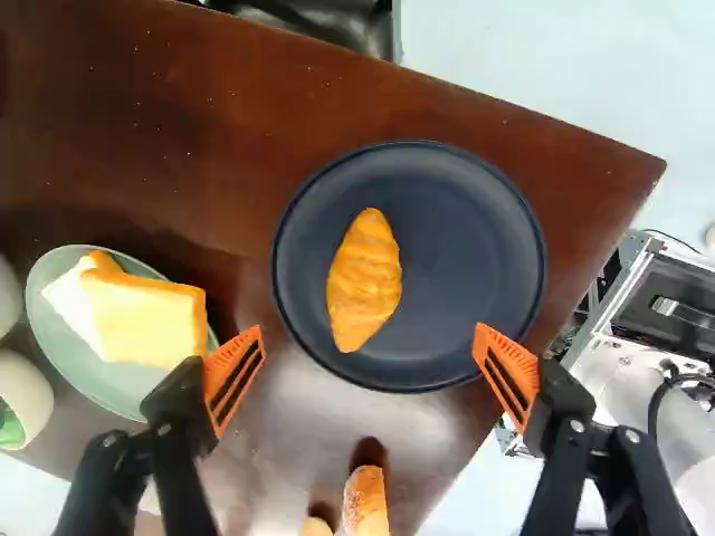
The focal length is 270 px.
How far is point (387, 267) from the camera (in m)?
0.224
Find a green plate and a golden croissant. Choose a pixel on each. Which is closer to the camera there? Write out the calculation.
Green plate: pixel (117, 385), depth ≈ 35.7 cm
Golden croissant: pixel (363, 289), depth ≈ 22.4 cm
Depths: 22.4 < 35.7
Closer: golden croissant
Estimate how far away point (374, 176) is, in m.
0.228
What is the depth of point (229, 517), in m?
0.473
